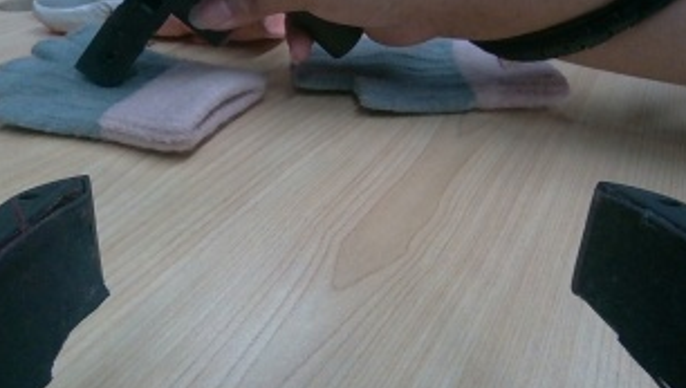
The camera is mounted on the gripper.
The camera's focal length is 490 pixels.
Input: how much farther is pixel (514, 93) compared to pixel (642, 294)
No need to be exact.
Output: 0.20 m
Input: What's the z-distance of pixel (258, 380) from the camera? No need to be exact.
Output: 0.14 m
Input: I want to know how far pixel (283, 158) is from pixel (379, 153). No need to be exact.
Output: 0.05 m
